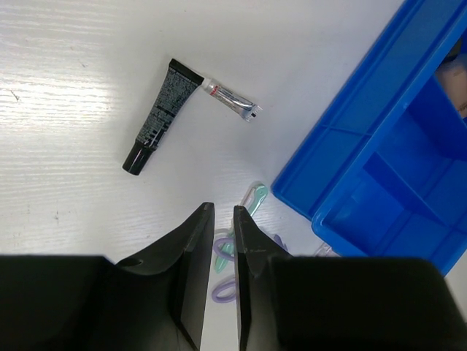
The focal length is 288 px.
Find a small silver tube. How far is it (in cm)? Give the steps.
Location: (232, 98)
Endpoints: (202, 83), (255, 115)
Size in pixels = √((255 − 202)² + (115 − 83)²) = 62 px
Actual size ≈ 5.7 cm
Depth = focal length × actual size ÷ size in pixels = 288 × 5.7 ÷ 62 = 26.5 cm
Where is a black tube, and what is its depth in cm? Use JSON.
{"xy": [162, 116], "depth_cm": 22.9}
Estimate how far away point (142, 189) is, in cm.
25.5
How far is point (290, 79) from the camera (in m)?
0.271
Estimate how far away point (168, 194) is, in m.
0.264
